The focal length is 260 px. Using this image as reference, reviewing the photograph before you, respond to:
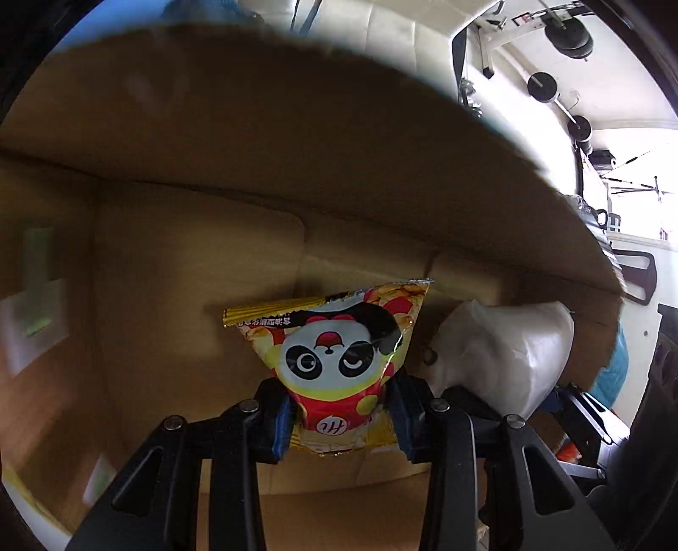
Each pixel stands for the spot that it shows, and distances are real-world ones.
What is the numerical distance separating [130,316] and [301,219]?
0.101 metres

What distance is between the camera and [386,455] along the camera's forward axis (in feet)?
0.597

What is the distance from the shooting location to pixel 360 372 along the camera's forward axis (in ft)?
0.296

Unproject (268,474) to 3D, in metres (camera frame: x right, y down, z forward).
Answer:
(-0.056, 0.141, 0.146)

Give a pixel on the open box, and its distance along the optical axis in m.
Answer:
(178, 263), 0.104 m

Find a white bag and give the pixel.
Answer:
[509, 351]

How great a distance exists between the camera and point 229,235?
110 millimetres

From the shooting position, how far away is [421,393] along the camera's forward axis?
9.1 cm

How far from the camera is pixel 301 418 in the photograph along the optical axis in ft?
0.299

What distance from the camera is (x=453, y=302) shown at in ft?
0.527

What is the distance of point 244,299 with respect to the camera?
0.119 metres

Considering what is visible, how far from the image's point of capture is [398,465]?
0.192 m

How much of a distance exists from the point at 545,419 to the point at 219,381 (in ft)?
0.800

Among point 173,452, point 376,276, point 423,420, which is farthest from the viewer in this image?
point 376,276

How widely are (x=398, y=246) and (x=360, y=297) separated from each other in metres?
0.054

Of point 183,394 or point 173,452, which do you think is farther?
point 183,394

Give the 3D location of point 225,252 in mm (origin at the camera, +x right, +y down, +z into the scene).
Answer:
(-55, -15, 111)

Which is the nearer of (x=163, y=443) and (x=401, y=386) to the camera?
(x=163, y=443)

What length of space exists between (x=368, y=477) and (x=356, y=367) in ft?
0.563
